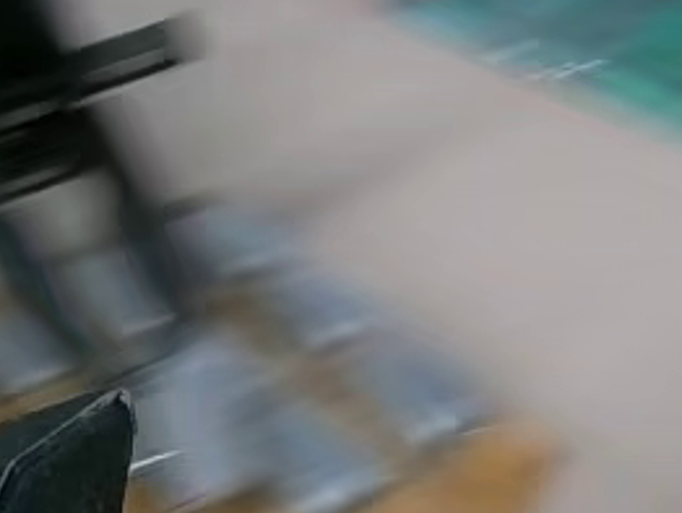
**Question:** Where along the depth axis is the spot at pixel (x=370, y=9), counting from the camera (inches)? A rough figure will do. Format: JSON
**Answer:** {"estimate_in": 24}

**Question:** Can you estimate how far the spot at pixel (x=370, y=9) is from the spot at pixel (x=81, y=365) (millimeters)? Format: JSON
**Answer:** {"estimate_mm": 389}

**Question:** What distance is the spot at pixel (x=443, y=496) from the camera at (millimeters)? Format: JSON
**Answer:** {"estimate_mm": 301}

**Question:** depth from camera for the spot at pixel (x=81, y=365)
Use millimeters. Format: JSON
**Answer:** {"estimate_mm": 278}

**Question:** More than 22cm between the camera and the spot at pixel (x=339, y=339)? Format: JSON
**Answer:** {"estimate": true}

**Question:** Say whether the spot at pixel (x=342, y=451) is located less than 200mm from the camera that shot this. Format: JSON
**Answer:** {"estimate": false}

